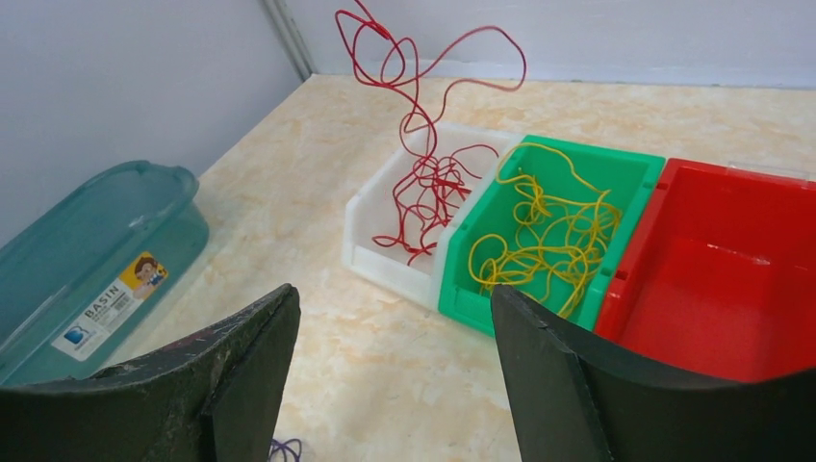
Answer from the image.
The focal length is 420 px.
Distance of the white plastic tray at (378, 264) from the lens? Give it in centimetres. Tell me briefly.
Depth: 39.5cm.
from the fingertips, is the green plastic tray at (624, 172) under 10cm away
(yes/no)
No.
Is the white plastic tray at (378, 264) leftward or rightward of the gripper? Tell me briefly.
The answer is left.
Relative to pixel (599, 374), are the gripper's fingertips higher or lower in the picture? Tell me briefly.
The gripper's fingertips are higher in the picture.
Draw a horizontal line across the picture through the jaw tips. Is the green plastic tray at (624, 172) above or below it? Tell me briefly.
The green plastic tray at (624, 172) appears above the jaw tips in the picture.
